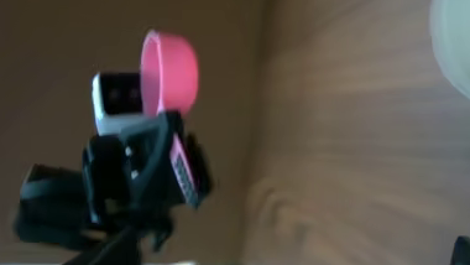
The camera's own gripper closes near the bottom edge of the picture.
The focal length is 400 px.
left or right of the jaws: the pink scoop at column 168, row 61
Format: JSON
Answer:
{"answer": "left"}
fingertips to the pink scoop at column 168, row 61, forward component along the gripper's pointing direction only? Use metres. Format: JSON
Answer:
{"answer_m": 0.210}
